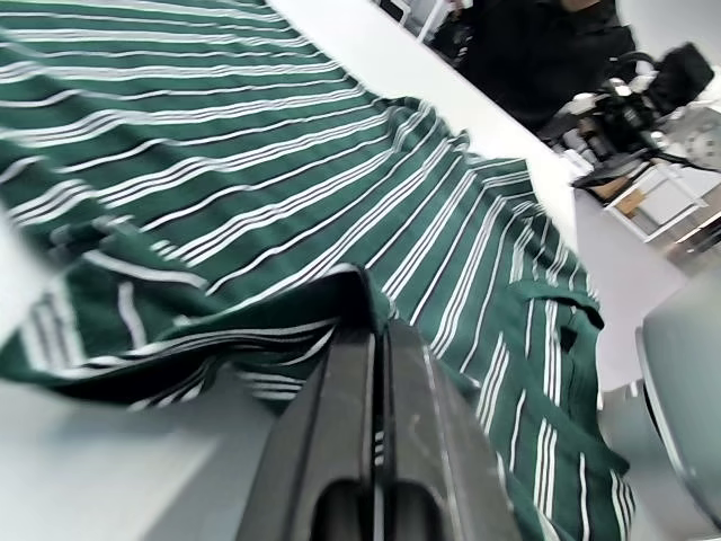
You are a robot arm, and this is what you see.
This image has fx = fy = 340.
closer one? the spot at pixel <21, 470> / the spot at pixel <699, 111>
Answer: the spot at pixel <21, 470>
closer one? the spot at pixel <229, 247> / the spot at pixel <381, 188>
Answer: the spot at pixel <229, 247>
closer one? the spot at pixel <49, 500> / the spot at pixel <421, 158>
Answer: the spot at pixel <49, 500>
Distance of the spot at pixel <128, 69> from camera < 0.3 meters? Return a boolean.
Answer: true
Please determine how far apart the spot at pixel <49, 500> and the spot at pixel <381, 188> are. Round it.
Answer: 0.24 meters
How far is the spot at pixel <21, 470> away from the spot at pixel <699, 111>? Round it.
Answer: 0.53 meters
